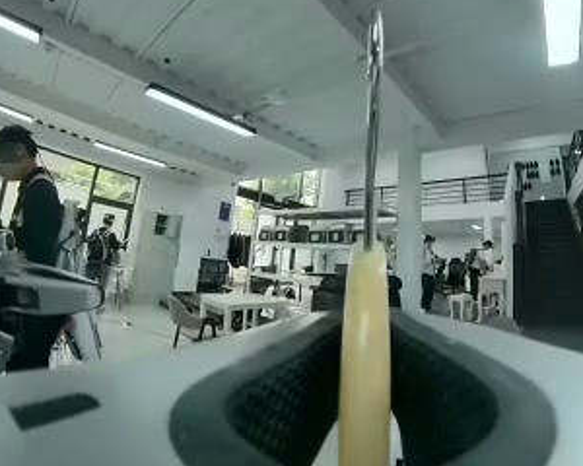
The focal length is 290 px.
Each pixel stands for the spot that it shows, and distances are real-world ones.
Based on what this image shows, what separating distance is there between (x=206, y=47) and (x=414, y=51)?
1.707m

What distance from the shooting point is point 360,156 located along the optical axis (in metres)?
3.594

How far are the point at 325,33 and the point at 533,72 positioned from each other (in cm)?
176.6

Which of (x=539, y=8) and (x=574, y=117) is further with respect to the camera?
(x=574, y=117)

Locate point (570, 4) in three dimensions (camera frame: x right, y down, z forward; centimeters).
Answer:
(122.1, -100.3, 66.5)

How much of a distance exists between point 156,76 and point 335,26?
74.64 inches

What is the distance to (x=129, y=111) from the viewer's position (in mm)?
3646

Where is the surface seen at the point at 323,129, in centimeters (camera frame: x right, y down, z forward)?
(36.4, -127.6, 345.8)

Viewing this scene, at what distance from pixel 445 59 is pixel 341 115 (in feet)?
4.651

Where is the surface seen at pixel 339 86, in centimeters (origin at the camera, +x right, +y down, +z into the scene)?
(39.3, -133.2, 242.7)

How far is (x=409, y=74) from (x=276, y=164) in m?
2.940

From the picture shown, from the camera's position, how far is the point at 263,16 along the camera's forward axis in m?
1.720

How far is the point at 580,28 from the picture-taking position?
0.754 m

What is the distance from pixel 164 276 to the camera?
598.5 cm

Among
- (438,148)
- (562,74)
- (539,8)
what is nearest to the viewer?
(539,8)

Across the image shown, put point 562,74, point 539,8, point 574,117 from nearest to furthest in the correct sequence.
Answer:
point 539,8 → point 562,74 → point 574,117

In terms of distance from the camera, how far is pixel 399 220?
121.95 inches

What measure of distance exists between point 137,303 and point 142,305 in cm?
31.6

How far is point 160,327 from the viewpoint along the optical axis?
14.400ft

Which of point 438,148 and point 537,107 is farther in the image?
point 438,148

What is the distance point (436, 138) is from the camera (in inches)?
112.90

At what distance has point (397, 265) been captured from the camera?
10.050ft
